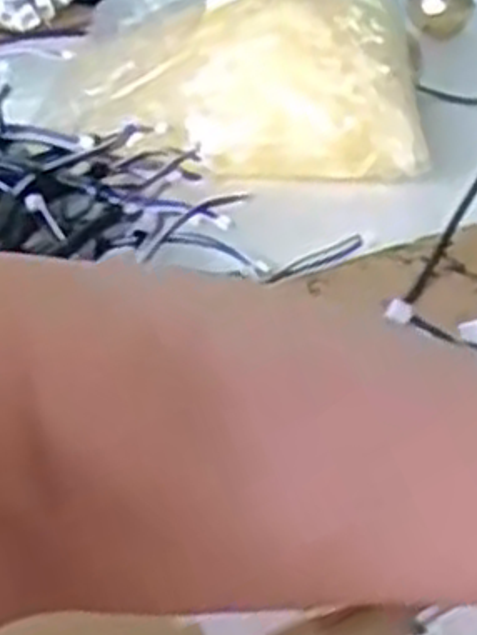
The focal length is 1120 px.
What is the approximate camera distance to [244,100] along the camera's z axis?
2.304 feet

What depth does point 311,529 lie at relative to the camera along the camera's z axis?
248mm

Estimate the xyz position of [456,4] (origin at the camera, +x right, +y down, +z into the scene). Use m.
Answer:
(0.192, -0.276, 0.990)

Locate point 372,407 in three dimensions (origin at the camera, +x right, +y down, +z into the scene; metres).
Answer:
(0.029, 0.019, 0.243)

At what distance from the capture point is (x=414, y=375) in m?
0.248

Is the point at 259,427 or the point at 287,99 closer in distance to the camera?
the point at 259,427

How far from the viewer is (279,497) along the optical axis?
24.2 centimetres

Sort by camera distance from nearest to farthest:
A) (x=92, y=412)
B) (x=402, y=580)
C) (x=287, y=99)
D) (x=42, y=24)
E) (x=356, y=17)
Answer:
(x=92, y=412)
(x=402, y=580)
(x=287, y=99)
(x=356, y=17)
(x=42, y=24)

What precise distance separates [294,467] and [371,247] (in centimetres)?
37.0

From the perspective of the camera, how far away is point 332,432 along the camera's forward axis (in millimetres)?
240

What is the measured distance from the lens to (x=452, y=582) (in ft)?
0.875

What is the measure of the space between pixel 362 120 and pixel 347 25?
7.8 centimetres

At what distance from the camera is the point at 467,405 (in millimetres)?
254

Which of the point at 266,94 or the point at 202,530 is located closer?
the point at 202,530

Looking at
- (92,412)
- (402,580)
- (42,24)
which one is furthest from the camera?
(42,24)

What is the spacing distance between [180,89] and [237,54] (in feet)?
0.148

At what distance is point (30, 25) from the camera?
986mm

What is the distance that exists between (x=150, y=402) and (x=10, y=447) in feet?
0.096

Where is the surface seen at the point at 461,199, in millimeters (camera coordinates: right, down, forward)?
(123, -66, 624)

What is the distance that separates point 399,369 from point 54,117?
0.511 meters

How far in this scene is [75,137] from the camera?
683mm

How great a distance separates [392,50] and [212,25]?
4.94 inches

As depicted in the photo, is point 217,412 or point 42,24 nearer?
point 217,412
